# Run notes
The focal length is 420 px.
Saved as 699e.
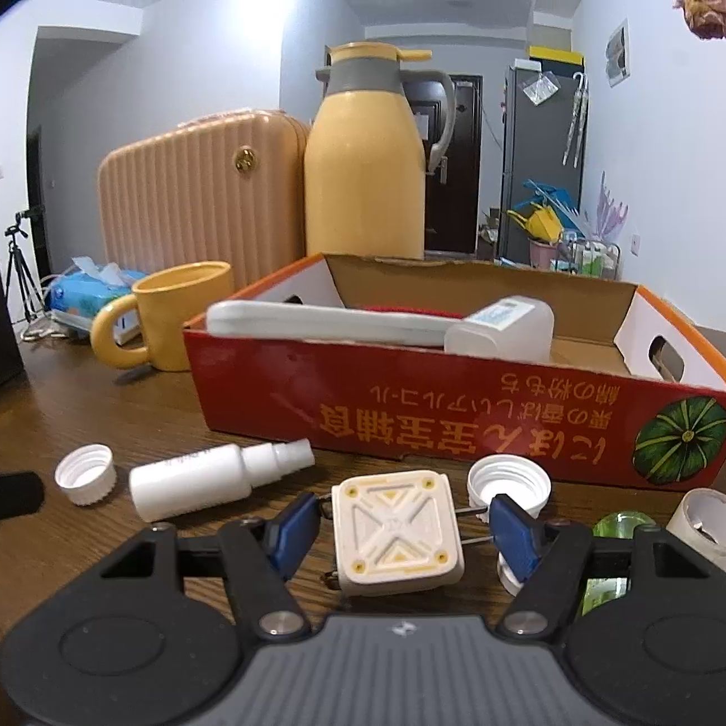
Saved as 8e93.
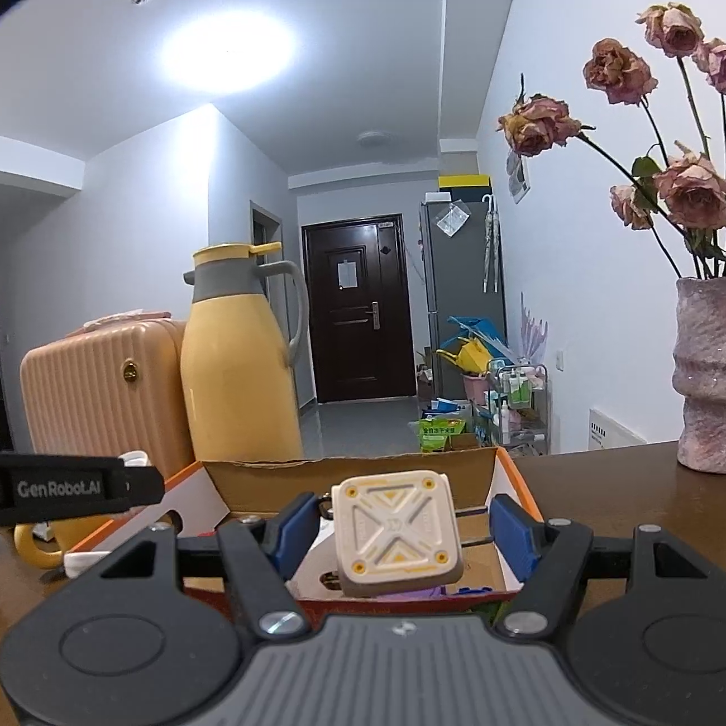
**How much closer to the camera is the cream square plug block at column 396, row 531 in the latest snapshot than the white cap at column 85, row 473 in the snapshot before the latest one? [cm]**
6.9cm.

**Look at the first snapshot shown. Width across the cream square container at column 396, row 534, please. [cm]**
About 3.9cm.

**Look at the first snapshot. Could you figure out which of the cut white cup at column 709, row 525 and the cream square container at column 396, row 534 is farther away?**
The cut white cup.

